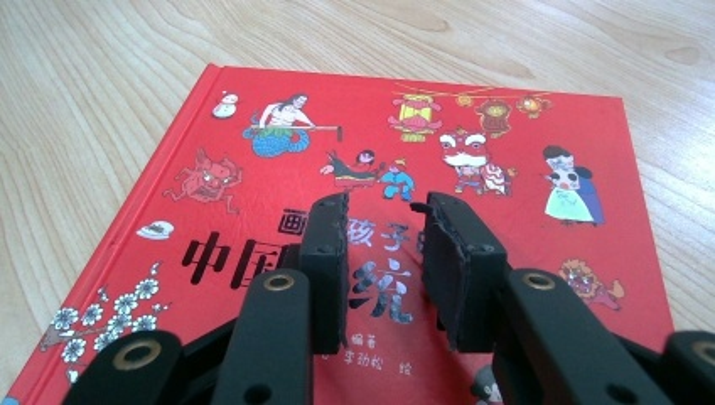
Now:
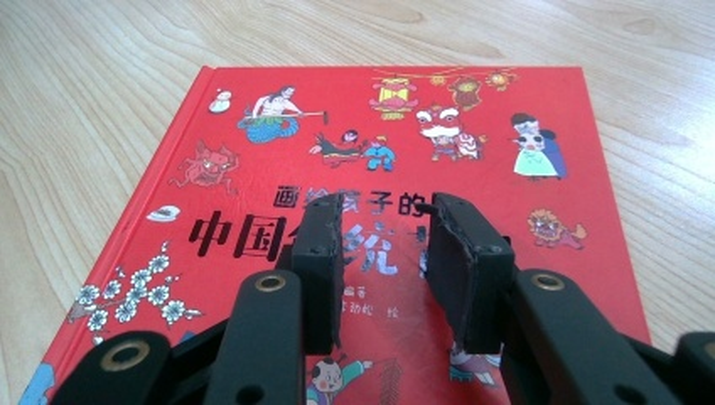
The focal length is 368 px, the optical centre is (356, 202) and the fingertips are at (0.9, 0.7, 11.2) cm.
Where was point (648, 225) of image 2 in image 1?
[689, 282]
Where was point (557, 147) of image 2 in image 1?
[593, 188]
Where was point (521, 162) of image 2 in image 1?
[554, 203]
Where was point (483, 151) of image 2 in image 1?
[511, 186]
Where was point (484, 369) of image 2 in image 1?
out of view
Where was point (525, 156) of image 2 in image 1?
[558, 195]
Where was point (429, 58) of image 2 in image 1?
[454, 73]
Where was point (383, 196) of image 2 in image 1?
[400, 230]
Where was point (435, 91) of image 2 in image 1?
[461, 113]
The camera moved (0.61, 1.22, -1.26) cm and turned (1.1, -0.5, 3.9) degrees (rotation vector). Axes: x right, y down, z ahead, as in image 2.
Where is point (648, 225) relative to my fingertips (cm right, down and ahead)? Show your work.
In image 1: (689, 282)
Lens distortion: small
Without the rotation = (689, 282) rotated by (-1.1, 0.5, -3.9) degrees = (701, 267)
Disparity in x = 701 - 648 = 53 px
Pixels from centre = 701 - 356 = 345 px
Depth = (focal length * move right - pixels from centre * move ahead) / disparity = (368 * 0.61 - 345 * (-1.26)) / 53 = (224.48 - (-434.7)) / 53 = 659.18 / 53 = 12.4 cm
Right of the camera = (x - centre x) * depth / focal length = (648 - 356) * 12.4 / 368 = 9.8 cm
Down from the camera = (y - centre y) * depth / focal length = (225 - 202) * 12.4 / 368 = 0.8 cm
From the fingertips = (right, down, depth) - fingertips = (9.8, 0.8, 12.4) - (0.9, 0.7, 11.2) = (8.9, 0.1, 1.2) cm
If I closed now, would that point be between the fingertips? no
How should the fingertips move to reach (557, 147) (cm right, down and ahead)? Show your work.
In image 1: (593, 188)
Lens distortion: small
Without the rotation = (593, 188) rotated by (-1.1, 0.5, -3.9) degrees = (596, 179)
Disparity in x = 596 - 557 = 39 px
Pixels from centre = 596 - 356 = 240 px
Depth = (focal length * move right - pixels from centre * move ahead) / disparity = (368 * 0.61 - 240 * (-1.26)) / 39 = (224.48 - (-302.4)) / 39 = 526.88 / 39 = 13.5 cm
Right of the camera = (x - centre x) * depth / focal length = (557 - 356) * 13.5 / 368 = 7.4 cm
Down from the camera = (y - centre y) * depth / focal length = (147 - 202) * 13.5 / 368 = -2.0 cm
From the fingertips = (right, down, depth) - fingertips = (7.4, -2.0, 13.5) - (0.9, 0.7, 11.2) = (6.5, -2.7, 2.3) cm
If I closed now, would that point be between the fingertips? no
